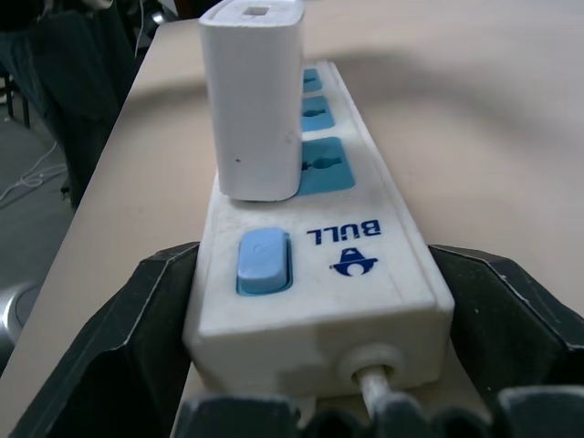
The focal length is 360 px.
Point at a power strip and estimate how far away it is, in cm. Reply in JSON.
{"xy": [363, 300], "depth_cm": 7.3}
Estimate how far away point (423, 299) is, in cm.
7.1
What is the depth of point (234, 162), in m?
0.095
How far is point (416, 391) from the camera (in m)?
0.088
